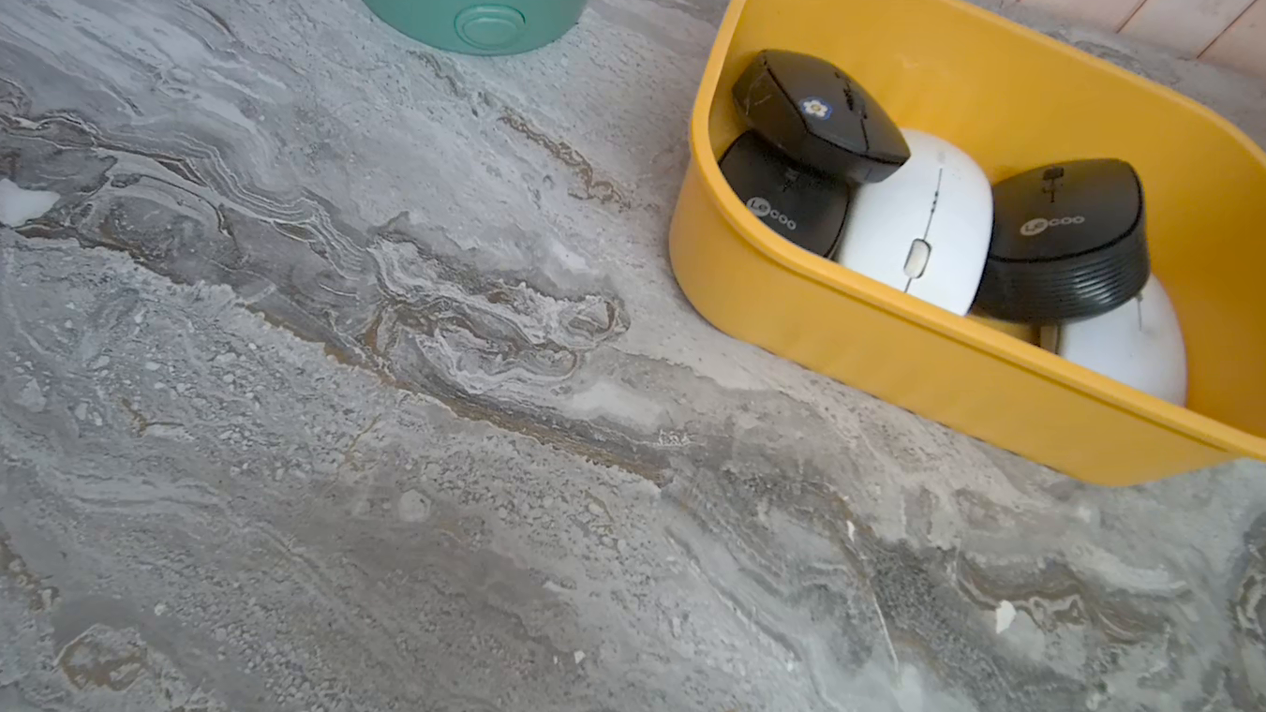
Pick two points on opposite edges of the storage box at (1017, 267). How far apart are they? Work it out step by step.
Real size ≈ 16.6 cm
Opposite edges: (952, 426), (1103, 62)
Size in the image = √((1103 − 952)² + (426 − 62)²) = 394 px
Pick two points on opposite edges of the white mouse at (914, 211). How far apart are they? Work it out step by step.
Real size ≈ 5.5 cm
Opposite edges: (858, 188), (988, 242)
Size in the image = √((988 − 858)² + (242 − 188)²) = 141 px
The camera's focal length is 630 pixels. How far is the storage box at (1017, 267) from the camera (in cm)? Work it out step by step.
Distance = focal length × real size / size in the image = 630 × 16.6 / 394 = 26.5 cm
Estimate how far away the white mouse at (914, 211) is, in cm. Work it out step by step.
Distance = focal length × real size / size in the image = 630 × 5.5 / 141 = 24.6 cm
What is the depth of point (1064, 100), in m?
0.278
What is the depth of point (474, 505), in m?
0.210
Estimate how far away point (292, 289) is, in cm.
23.1
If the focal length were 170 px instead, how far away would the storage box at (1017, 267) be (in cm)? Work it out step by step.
Distance = focal length × real size / size in the image = 170 × 16.6 / 394 = 7.2 cm
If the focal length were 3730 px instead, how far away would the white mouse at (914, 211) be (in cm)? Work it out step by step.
Distance = focal length × real size / size in the image = 3730 × 5.5 / 141 = 145.5 cm
